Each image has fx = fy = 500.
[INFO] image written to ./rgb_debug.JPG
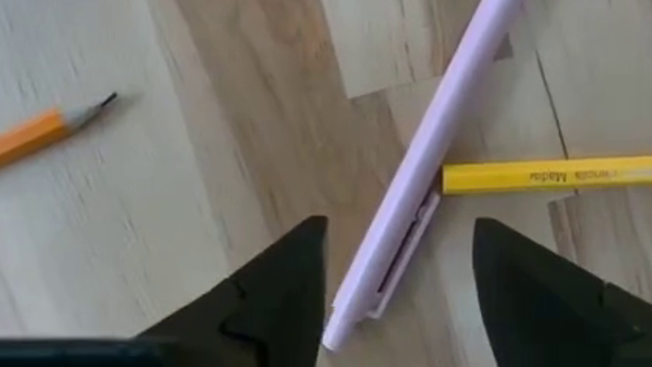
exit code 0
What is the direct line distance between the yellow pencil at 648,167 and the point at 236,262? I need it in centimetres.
11.3
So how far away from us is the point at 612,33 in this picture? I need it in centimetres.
12.1
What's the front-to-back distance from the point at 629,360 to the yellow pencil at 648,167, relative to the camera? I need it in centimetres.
6.9
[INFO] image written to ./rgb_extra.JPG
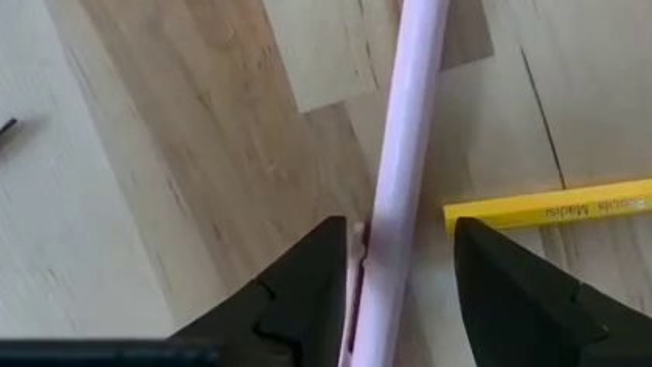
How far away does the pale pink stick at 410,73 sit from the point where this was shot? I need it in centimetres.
10.1
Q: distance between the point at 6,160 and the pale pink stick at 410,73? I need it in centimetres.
9.2
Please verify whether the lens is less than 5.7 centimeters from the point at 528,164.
no
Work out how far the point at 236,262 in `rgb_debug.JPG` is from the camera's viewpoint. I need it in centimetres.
14.4
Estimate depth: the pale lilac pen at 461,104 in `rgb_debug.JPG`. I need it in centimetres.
12.7
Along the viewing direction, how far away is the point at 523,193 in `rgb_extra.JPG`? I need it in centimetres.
11.1
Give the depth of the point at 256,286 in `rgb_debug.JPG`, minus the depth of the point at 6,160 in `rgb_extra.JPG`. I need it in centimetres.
-4.3
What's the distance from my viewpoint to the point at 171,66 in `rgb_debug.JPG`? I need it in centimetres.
13.6
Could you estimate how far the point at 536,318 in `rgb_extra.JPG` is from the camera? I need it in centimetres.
6.8
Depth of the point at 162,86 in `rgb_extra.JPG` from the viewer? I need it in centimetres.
11.1
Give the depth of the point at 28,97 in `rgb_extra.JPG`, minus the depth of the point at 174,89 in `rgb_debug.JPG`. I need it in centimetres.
-2.3
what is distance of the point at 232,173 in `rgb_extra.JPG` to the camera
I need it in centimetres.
11.5
